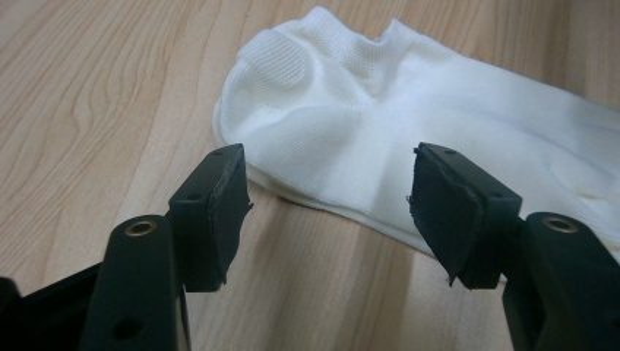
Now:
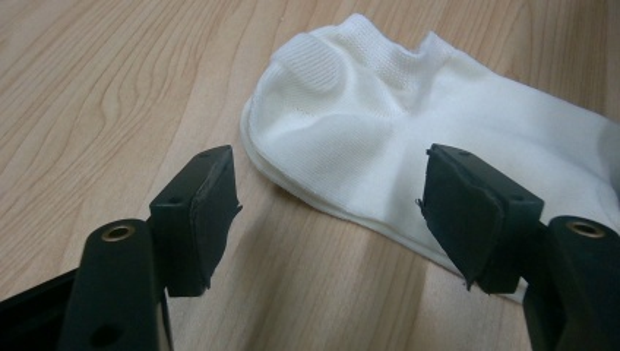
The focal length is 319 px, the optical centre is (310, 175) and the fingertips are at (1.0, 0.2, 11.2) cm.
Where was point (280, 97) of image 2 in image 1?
[248, 94]
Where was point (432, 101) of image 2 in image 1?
[398, 87]
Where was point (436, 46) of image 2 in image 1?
[399, 33]
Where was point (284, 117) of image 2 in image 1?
[254, 113]
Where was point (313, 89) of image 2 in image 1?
[281, 84]
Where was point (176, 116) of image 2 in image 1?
[148, 119]
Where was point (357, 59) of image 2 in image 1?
[322, 51]
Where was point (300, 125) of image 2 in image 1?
[270, 119]
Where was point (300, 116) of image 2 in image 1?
[270, 111]
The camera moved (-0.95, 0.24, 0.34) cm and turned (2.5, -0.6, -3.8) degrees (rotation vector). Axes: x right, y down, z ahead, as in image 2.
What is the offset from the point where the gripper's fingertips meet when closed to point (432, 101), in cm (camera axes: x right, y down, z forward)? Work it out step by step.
Same point in image 1: (398, 87)
Lens distortion: small
Corrected for the turn = (398, 87) rotated by (-2.5, 0.6, 3.8) degrees = (406, 108)
Shift in x = 406 - 432 = -26 px
Pixels from centre = 406 - 310 = 96 px
Depth = (focal length * move right - pixels from centre * move ahead) / shift = (319 * (-0.95) - 96 * 0.34) / (-26) = (-303.05 - 32.64) / (-26) = -335.69 / (-26) = 12.9 cm
Right of the camera = (x - centre x) * depth / focal length = (432 - 310) * 12.9 / 319 = 4.9 cm
Down from the camera = (y - centre y) * depth / focal length = (101 - 175) * 12.9 / 319 = -3.0 cm
From the fingertips = (right, down, depth) - fingertips = (4.9, -3.0, 12.9) - (1.0, 0.2, 11.2) = (3.9, -3.2, 1.7) cm
Between the fingers? no
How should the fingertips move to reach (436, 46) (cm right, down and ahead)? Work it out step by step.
Same point in image 1: (399, 33)
Lens distortion: small
Corrected for the turn = (399, 33) rotated by (-2.5, 0.6, 3.8) degrees = (410, 55)
Shift in x = 410 - 436 = -26 px
Pixels from centre = 410 - 310 = 100 px
Depth = (focal length * move right - pixels from centre * move ahead) / shift = (319 * (-0.95) - 100 * 0.34) / (-26) = (-303.05 - 34) / (-26) = -337.05 / (-26) = 13.0 cm
Right of the camera = (x - centre x) * depth / focal length = (436 - 310) * 13.0 / 319 = 5.1 cm
Down from the camera = (y - centre y) * depth / focal length = (46 - 175) * 13.0 / 319 = -5.3 cm
From the fingertips = (right, down, depth) - fingertips = (5.1, -5.3, 13.0) - (1.0, 0.2, 11.2) = (4.1, -5.5, 1.8) cm
Between the fingers? no
